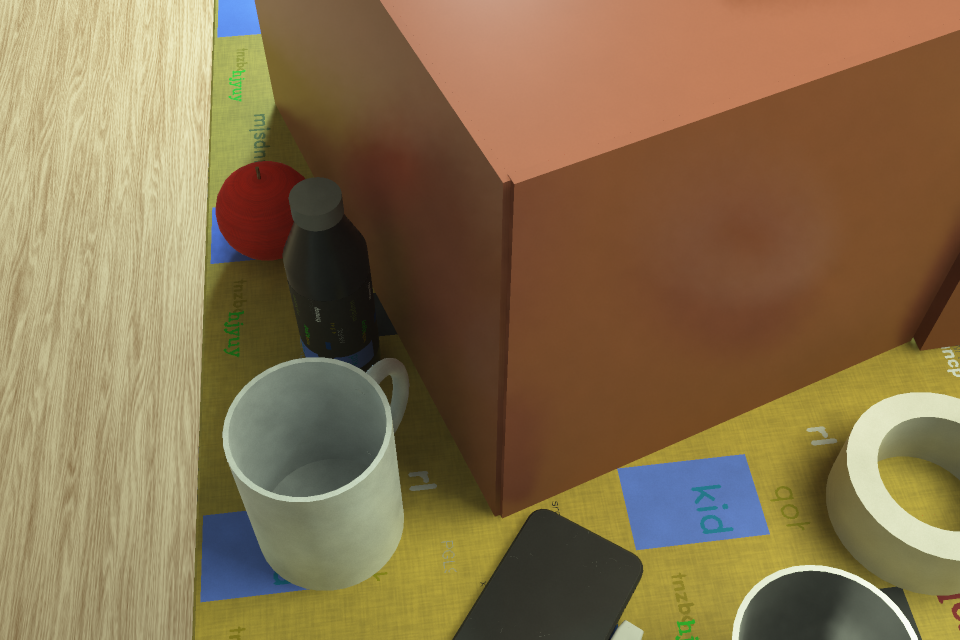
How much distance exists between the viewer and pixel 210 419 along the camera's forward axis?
705 millimetres

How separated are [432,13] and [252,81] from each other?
17.72 inches

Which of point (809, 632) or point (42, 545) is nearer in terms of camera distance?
point (809, 632)

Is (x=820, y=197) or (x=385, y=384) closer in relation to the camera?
(x=820, y=197)

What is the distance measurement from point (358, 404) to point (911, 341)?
0.390 meters

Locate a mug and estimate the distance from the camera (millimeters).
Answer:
(320, 452), 675 millimeters

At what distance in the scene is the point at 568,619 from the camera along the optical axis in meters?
0.615

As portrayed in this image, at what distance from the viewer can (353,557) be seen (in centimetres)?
60.8

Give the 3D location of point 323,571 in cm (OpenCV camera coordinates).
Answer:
(-8.9, 14.3, 61.3)

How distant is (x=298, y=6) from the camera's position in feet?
2.199

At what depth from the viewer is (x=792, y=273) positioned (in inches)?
23.26

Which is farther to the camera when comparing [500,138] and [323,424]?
[323,424]

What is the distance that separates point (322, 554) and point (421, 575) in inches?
2.87

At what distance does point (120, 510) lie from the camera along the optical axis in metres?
1.419

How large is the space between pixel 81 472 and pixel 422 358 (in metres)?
0.925

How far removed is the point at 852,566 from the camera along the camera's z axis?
2.112 feet

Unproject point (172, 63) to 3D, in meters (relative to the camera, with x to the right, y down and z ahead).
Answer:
(-0.561, -0.468, 1.960)

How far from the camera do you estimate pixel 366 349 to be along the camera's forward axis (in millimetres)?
700
